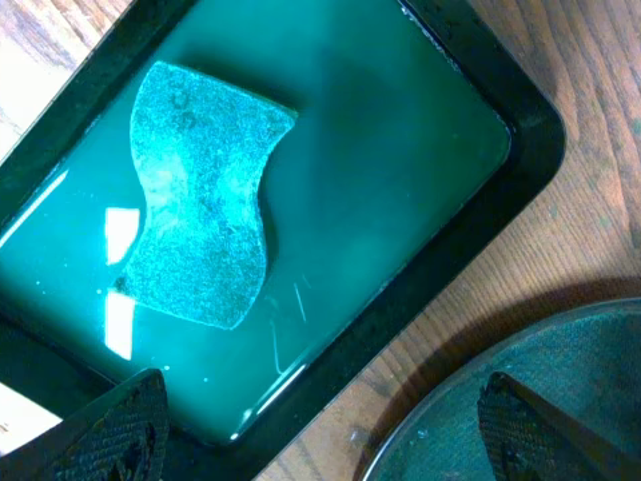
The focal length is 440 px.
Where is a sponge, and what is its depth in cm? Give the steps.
Location: (200, 201)
Edge pixels: (175, 316), (220, 81)
Apparent size = sqrt((220 - 175)^2 + (316 - 81)^2) = 239 px
True size: about 11.3 cm
Depth = focal length * true size / apparent size = 440 * 11.3 / 239 = 20.8 cm
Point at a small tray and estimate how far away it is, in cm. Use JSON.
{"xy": [522, 147], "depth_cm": 23.4}
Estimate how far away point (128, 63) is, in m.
0.197
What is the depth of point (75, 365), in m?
0.234
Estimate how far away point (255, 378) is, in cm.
25.7
